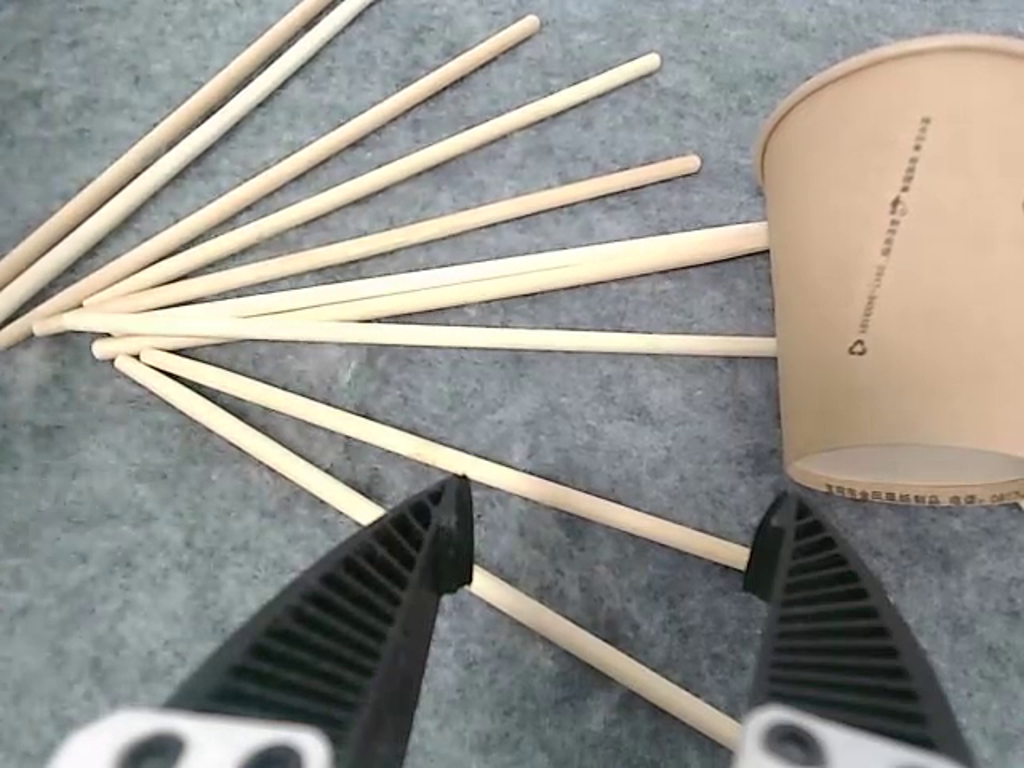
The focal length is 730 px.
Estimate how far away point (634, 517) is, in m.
0.170
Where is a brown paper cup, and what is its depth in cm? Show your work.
Location: (890, 160)
Edge pixels: (891, 47), (891, 501)
Size in pixels = 501 − 47 = 454 px
Real size ≈ 9.3 cm
Depth = focal length × real size ÷ size in pixels = 730 × 9.3 ÷ 454 = 15.0 cm
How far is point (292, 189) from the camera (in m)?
0.215
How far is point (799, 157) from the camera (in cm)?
16.3
